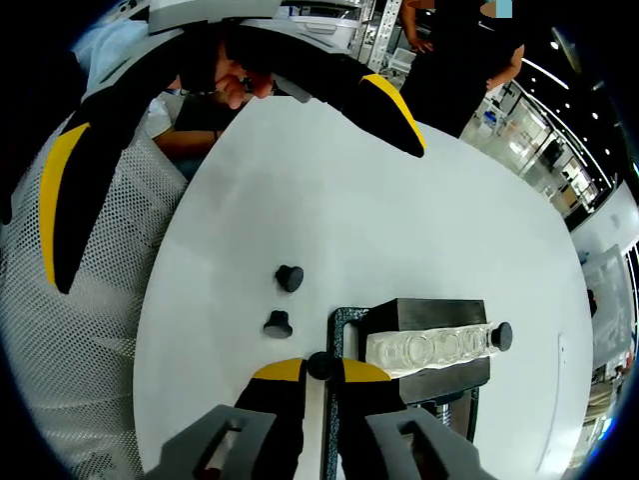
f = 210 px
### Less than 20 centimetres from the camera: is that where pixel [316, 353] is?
yes

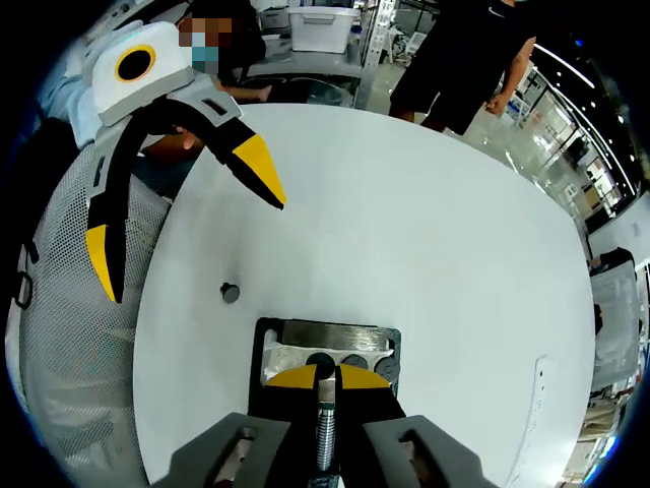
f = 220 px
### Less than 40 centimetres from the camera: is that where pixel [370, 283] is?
yes

